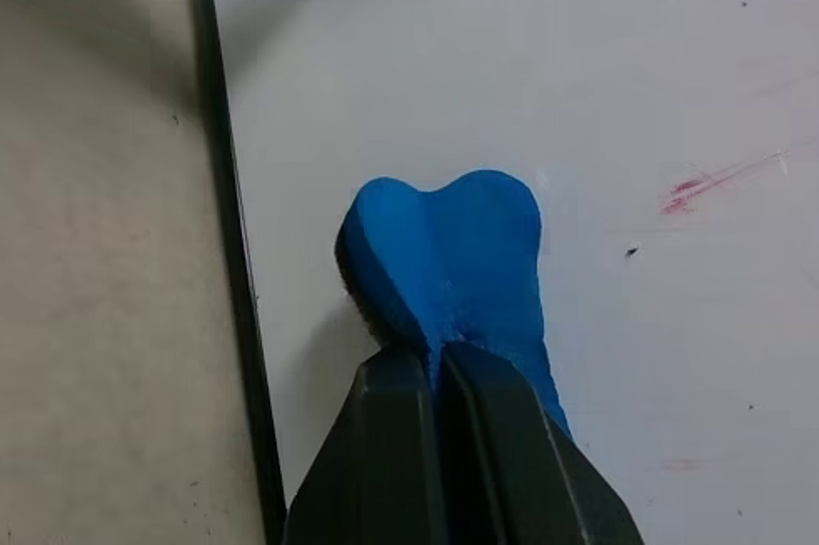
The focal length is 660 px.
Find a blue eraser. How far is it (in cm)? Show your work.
Position in the image: (451, 270)
Edge pixels: (374, 320), (540, 298)
Span in the image = √((540 - 374)² + (320 - 298)²) = 167 px
True span ≈ 2.7 cm
Depth = focal length · true span / span in the image = 660 · 2.7 / 167 = 10.7 cm
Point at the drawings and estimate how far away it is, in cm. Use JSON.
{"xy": [723, 184], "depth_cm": 10.7}
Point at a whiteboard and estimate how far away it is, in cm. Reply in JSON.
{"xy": [631, 80], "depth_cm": 11.7}
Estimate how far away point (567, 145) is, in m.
0.12
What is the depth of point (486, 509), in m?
0.07
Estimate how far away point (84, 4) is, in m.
0.16
